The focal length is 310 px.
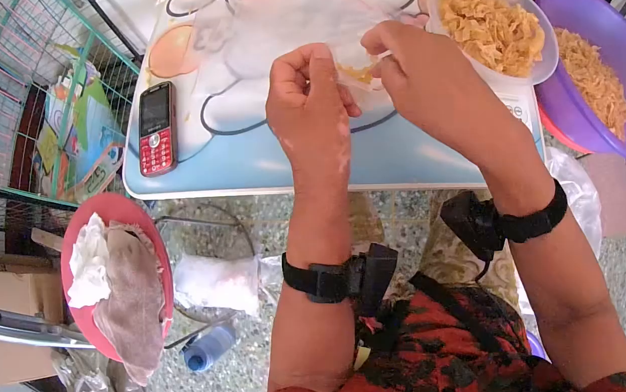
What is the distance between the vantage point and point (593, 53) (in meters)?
0.40

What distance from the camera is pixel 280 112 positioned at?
25.1 centimetres

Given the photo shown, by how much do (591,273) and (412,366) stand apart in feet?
0.64

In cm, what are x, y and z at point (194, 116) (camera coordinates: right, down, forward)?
(-16.0, -10.3, 37.9)

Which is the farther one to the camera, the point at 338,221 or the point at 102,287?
the point at 102,287

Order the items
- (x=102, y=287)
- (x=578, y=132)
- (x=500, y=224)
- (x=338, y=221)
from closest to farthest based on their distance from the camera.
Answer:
(x=500, y=224), (x=338, y=221), (x=578, y=132), (x=102, y=287)

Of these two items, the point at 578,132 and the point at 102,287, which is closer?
the point at 578,132

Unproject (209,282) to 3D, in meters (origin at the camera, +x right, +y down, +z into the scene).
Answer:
(-0.279, 0.223, 0.765)

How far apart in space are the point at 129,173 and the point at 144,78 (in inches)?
5.75

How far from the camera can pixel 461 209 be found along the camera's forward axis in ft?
0.78

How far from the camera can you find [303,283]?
269 mm

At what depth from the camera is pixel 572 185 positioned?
478 millimetres

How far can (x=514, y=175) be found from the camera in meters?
0.18

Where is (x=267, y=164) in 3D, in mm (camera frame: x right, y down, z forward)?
(-53, -36, 356)

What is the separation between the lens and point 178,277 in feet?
2.69

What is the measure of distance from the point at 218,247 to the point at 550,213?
0.86 m

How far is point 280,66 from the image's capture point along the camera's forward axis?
0.859 ft

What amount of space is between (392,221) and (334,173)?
64.6 centimetres

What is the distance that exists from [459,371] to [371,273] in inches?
5.04

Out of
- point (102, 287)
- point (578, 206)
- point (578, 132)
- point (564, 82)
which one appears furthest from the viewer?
point (578, 206)

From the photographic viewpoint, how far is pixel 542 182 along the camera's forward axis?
0.18 m

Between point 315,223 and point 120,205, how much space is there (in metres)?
0.44
